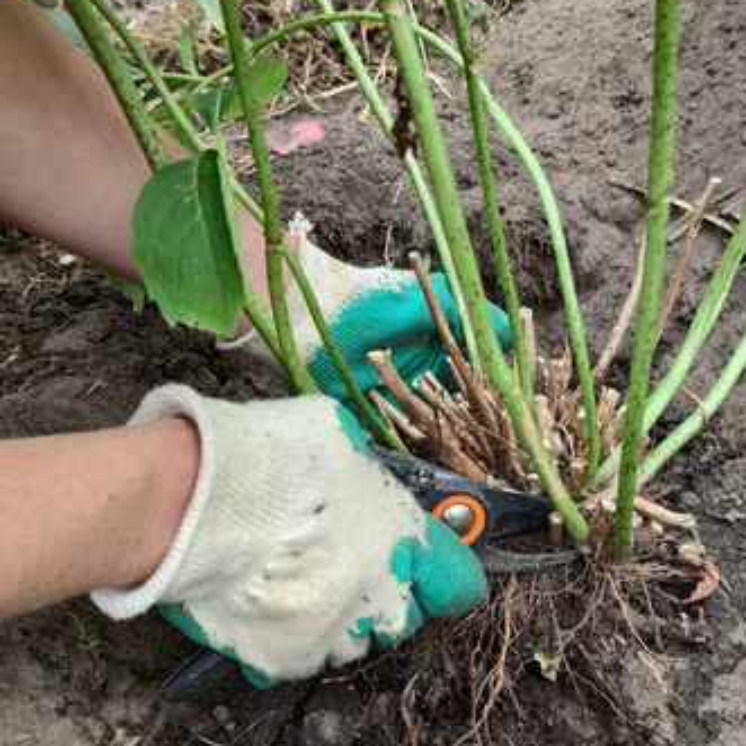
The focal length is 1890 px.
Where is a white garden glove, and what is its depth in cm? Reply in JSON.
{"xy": [296, 539], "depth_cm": 79.5}
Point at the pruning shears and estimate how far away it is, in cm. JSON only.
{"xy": [447, 505], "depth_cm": 84.3}
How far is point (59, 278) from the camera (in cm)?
107.5
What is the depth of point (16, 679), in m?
0.843
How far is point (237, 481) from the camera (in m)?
0.783
